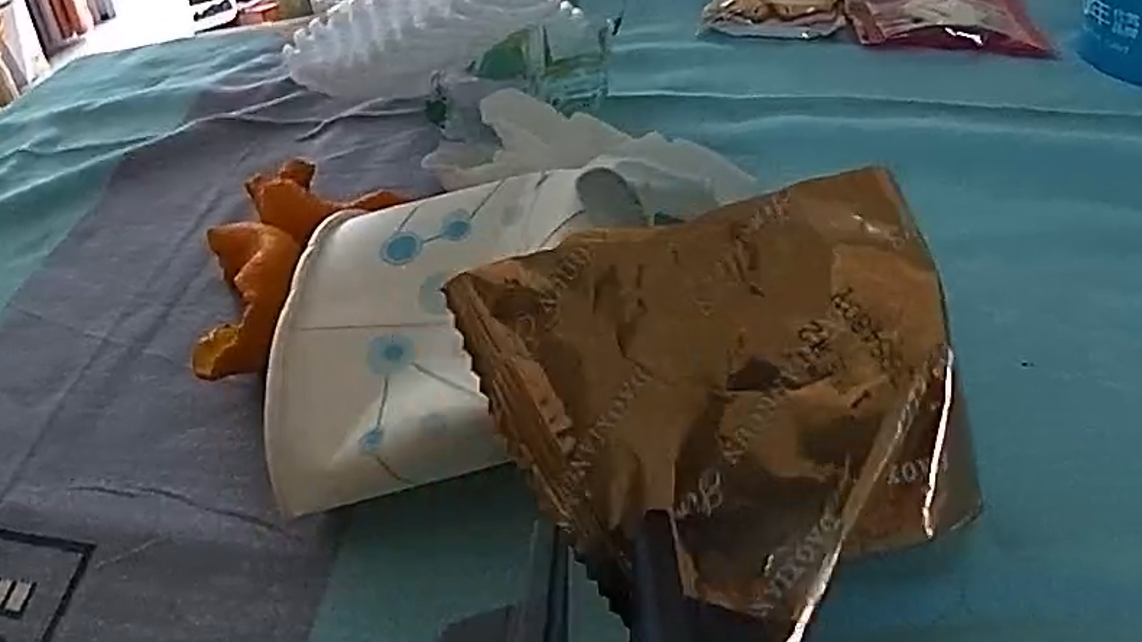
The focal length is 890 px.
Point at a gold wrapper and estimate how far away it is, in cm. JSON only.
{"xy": [732, 370], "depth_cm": 12.7}
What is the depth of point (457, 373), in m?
0.17
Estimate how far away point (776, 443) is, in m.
0.12
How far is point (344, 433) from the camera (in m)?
0.17
